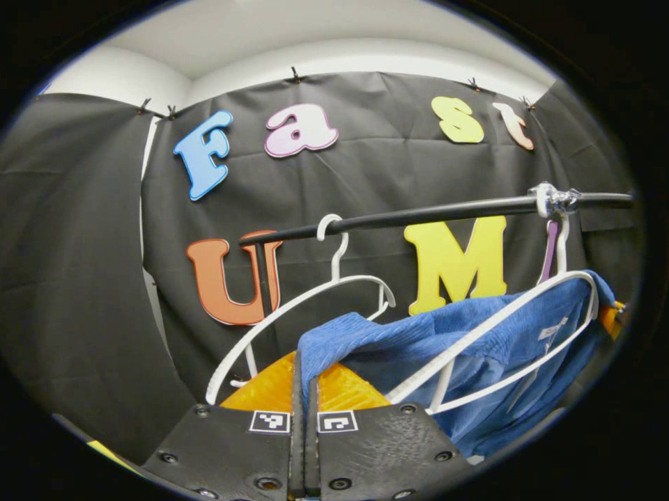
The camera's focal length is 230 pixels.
Compute the norm of the vector from the spot at pixel [368, 292] to the spot at pixel [182, 127]. In inches, please. Return JSON.

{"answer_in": 34.4}

Please tell me the depth of the spot at pixel [182, 127] as seen from the camera. In inches, please. Return JSON.

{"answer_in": 21.4}

What's the depth of the spot at pixel [187, 161] in this frame? In inches, please. Return JSON.

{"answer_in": 20.9}

How far off is the spot at pixel [276, 236] from whoever took this picture? In inches, please. Return JSON.

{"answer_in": 11.7}

How far away does the spot at pixel [366, 163] sit from the point where this was shot? In inches, please. Return JSON.

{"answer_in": 20.7}

camera to the spot at pixel [235, 190] distance pls
In inches, please. Return JSON.

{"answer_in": 21.0}

If you stretched a string from the spot at pixel [187, 161] straight to the spot at pixel [235, 190], how long would it be? In inches, please. Return JSON.

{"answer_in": 9.0}

Find the depth of the spot at pixel [414, 292]. In inches, please. Return JSON.

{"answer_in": 20.8}

